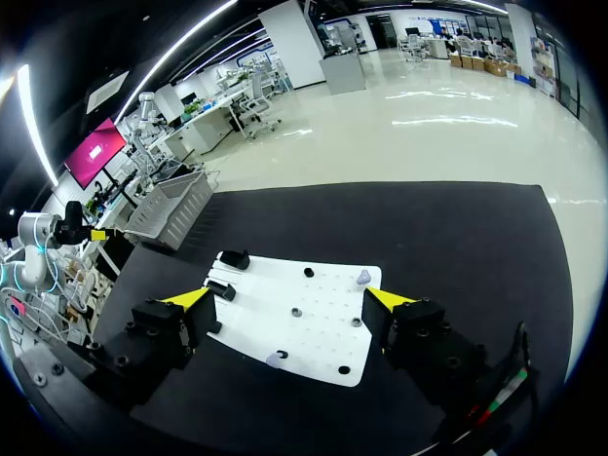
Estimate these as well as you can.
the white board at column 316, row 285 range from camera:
276 millimetres
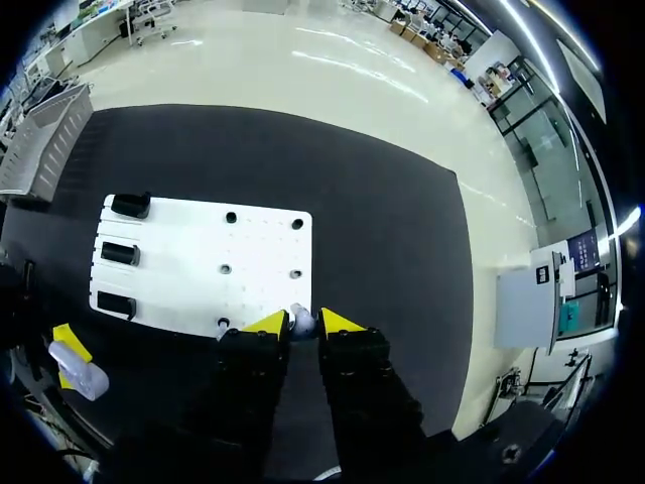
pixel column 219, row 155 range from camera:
261 millimetres
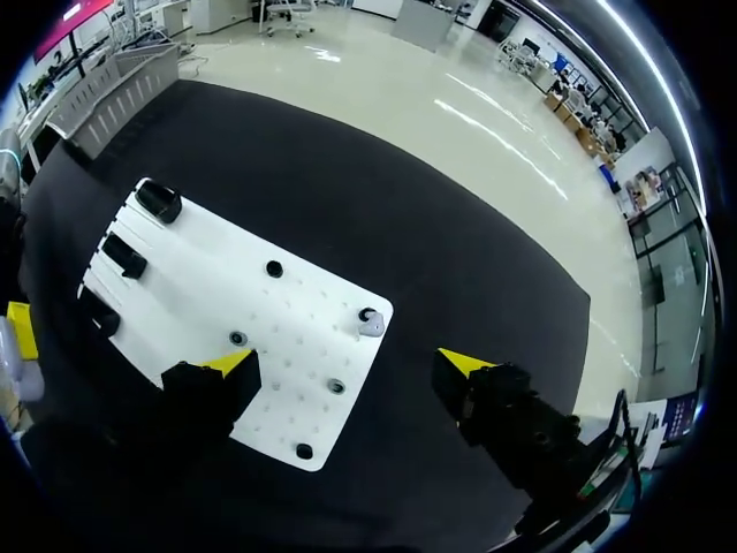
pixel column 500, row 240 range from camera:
259 millimetres
